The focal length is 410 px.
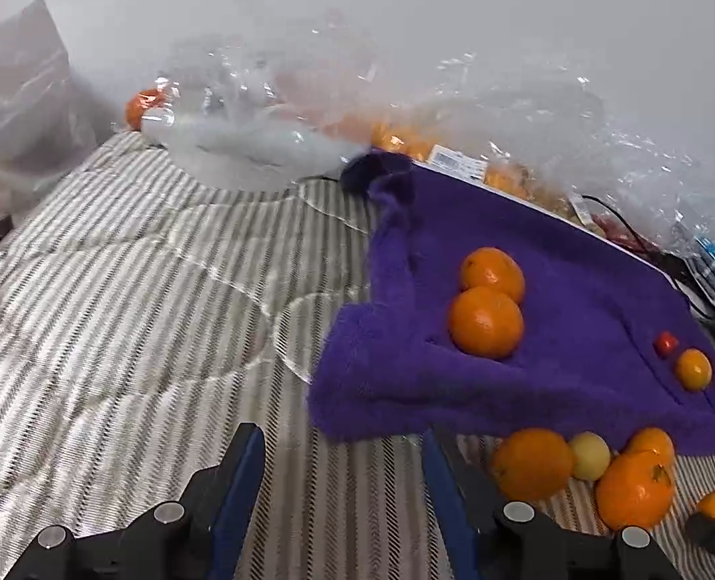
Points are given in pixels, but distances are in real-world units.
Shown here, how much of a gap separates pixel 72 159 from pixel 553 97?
22.10 inches

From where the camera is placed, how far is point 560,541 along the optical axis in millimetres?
61

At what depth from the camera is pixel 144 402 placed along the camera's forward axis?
138 millimetres

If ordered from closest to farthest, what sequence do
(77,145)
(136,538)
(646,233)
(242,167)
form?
(136,538)
(242,167)
(77,145)
(646,233)

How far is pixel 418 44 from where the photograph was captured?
400 millimetres

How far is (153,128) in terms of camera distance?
11.07 inches

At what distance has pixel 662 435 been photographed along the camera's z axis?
0.555 feet

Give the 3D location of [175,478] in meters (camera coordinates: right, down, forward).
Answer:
(-0.062, 0.063, 0.120)

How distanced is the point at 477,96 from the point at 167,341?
41.9cm

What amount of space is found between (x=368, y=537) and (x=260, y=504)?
0.040m

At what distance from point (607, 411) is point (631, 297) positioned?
0.225 m

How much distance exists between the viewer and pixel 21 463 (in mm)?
99

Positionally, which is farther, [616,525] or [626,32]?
[626,32]

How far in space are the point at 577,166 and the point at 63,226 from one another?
0.508 meters

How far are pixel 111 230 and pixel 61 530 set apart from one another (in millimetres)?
195

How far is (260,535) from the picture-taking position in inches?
4.50

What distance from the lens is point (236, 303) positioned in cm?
19.6

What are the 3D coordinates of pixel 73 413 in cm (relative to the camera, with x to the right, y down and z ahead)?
(-10.8, 4.4, 12.3)

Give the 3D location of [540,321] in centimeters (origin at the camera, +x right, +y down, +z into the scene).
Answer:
(12.2, 1.9, 25.4)

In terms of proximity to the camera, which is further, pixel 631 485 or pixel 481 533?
pixel 631 485

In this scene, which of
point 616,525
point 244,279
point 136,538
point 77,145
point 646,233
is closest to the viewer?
point 136,538

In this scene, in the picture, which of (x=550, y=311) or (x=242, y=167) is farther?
(x=242, y=167)

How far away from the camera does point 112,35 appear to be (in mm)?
353
